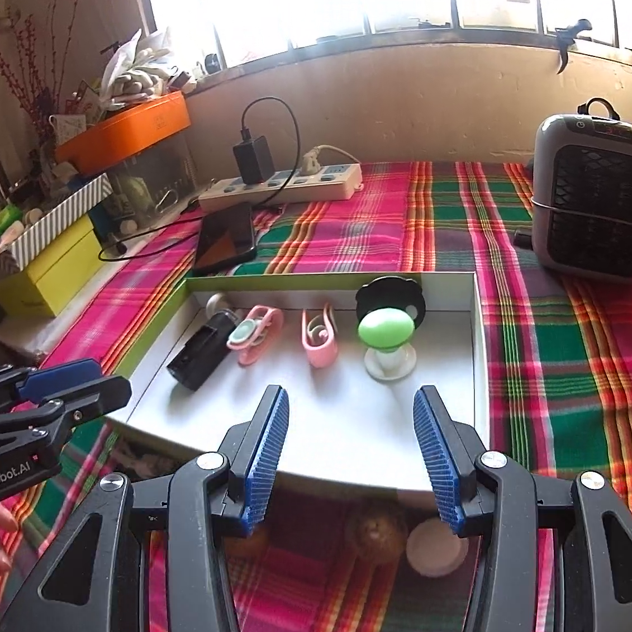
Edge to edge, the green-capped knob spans 33 mm.
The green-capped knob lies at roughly 199 mm from the camera.
